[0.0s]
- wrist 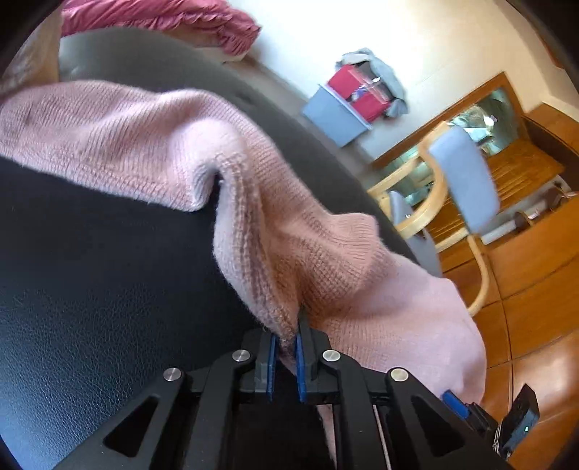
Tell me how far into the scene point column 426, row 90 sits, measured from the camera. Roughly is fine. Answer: about 1411mm
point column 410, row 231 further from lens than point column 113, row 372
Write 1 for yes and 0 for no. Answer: 1
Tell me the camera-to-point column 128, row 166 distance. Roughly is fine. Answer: about 98mm
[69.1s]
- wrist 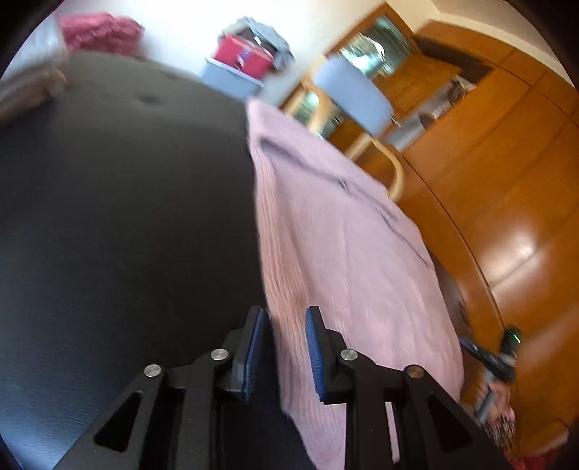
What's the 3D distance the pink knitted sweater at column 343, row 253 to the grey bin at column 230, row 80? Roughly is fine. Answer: about 2135mm
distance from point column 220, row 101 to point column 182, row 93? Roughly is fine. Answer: about 75mm
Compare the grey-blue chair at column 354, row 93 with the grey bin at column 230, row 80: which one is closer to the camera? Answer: the grey-blue chair
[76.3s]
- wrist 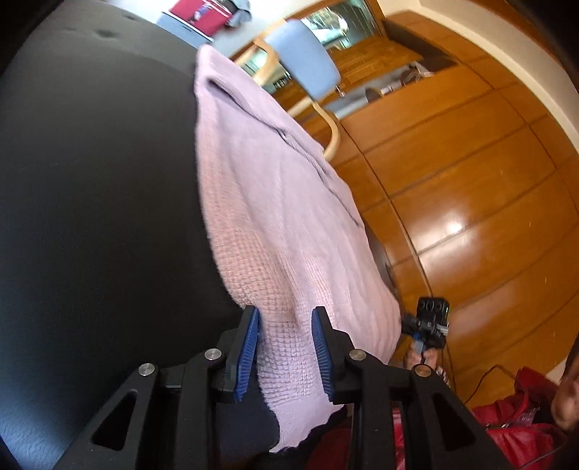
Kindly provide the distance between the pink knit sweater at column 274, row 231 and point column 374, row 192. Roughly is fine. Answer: about 1326mm
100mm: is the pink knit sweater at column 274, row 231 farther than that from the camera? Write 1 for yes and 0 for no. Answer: 1
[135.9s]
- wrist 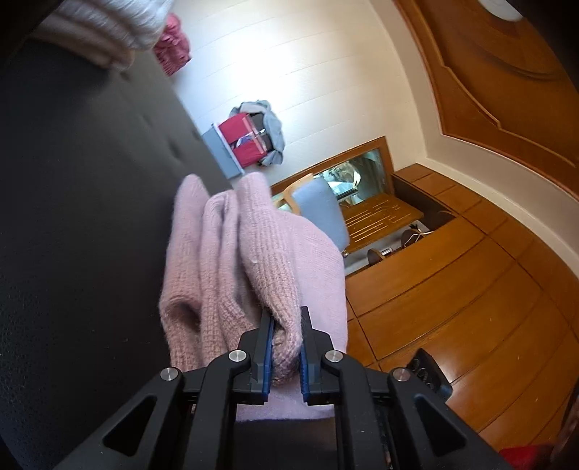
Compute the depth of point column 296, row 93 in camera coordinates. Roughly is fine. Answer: about 2112mm
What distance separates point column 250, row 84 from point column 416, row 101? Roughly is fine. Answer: about 2267mm
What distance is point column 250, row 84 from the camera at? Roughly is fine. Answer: about 1963mm
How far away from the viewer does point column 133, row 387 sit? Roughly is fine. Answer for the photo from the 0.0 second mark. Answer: about 71mm
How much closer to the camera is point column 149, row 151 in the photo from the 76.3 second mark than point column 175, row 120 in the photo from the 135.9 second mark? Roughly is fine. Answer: 146mm
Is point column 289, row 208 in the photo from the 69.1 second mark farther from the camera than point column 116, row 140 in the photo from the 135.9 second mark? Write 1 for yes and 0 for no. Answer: 1
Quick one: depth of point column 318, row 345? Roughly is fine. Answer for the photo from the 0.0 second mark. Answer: about 86mm
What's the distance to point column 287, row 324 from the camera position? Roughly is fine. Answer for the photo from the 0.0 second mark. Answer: about 101mm
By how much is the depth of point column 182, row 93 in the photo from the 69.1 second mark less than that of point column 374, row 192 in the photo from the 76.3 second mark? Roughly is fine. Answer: 1074mm
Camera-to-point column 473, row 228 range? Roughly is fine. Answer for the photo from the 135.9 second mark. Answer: about 1496mm
